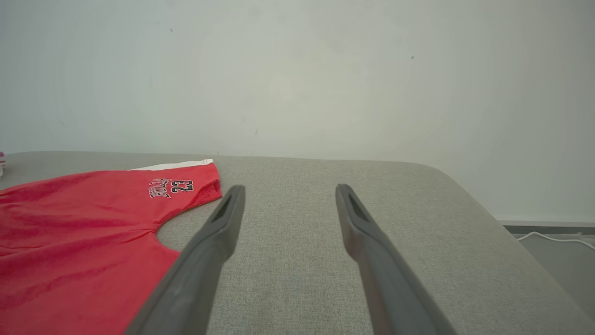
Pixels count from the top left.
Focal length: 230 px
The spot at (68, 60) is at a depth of 54.6 cm.
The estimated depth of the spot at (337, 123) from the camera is 60.1 cm.
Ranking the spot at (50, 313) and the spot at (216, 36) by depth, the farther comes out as the spot at (216, 36).
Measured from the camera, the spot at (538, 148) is 61.2 cm away.
